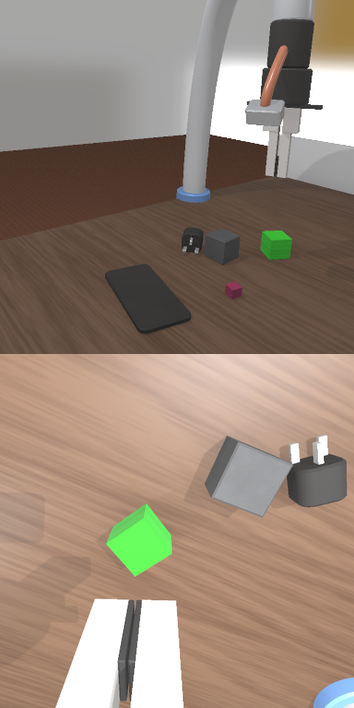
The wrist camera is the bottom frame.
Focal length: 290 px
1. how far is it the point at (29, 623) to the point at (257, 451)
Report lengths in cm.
29.9
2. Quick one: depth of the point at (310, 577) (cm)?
30.7
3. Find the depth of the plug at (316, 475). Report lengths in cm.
22.4
